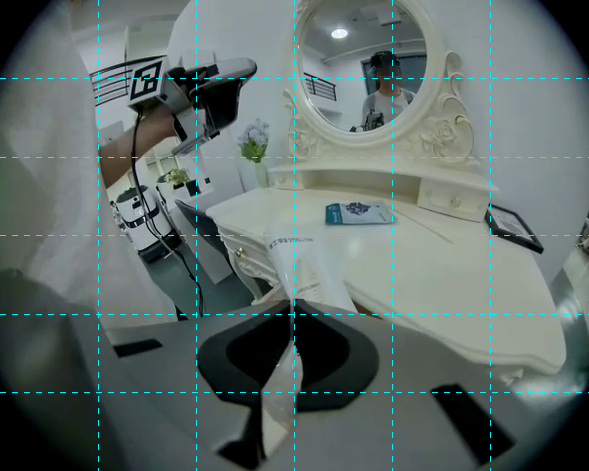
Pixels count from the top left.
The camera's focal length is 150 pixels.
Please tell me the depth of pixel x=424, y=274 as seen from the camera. 15.1 centimeters.
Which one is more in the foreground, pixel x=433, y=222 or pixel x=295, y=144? Pixel x=433, y=222, by the look of it.
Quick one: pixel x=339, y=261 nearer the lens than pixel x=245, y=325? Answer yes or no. no
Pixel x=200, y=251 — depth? Estimated at 106.8 centimeters.
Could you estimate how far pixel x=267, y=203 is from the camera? Maybe 49.4 centimeters.
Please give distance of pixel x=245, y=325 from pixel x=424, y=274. Best guess: 21.0 centimeters.
